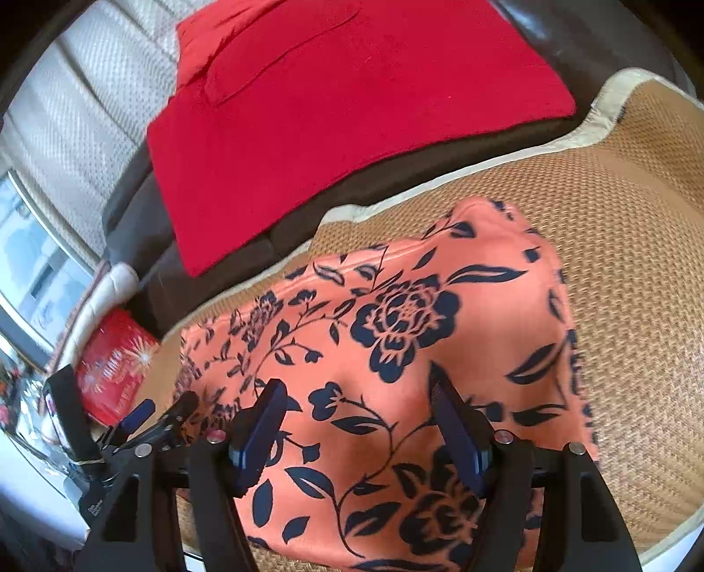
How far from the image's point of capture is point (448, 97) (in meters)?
0.322

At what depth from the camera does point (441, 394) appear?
97 millimetres

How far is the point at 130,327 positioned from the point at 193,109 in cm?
59.1

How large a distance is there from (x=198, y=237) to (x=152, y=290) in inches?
9.99

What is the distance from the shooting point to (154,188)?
20.68 inches

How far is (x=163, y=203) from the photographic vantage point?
1.748 feet

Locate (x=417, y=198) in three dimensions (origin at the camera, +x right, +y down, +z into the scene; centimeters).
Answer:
(8.8, -15.5, 35.7)

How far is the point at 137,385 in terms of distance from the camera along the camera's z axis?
0.519m

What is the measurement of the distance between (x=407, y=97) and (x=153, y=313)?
0.806 meters

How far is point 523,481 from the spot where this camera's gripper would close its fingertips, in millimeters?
91

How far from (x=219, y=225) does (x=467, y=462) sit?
572mm

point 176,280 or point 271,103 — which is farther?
point 176,280

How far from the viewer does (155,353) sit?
1.949 ft

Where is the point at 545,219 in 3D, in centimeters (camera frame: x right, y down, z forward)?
(18.2, -8.4, 20.3)

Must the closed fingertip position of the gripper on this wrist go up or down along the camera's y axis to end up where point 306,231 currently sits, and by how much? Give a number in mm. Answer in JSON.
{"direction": "up", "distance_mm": 173}

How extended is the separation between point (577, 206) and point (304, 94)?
0.457m

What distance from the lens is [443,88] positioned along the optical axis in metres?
0.317

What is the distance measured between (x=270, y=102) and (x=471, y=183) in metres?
0.392

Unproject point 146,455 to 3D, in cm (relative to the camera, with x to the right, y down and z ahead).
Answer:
(-6.7, 4.8, 5.7)

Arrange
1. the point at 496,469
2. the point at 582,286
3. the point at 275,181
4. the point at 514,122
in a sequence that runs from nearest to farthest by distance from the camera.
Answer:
the point at 496,469 → the point at 582,286 → the point at 514,122 → the point at 275,181

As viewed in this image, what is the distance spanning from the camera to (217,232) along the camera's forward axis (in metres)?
0.499

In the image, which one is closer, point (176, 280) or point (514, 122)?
point (514, 122)

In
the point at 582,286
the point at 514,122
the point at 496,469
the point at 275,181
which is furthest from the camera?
the point at 275,181

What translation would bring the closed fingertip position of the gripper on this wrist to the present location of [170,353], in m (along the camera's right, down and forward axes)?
(-0.430, 0.071, 0.386)

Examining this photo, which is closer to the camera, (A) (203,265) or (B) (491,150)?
(B) (491,150)

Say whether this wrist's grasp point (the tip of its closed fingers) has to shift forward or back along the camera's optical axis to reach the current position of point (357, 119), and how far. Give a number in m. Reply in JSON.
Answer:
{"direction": "forward", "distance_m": 0.240}

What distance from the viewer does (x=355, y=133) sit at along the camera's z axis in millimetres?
379
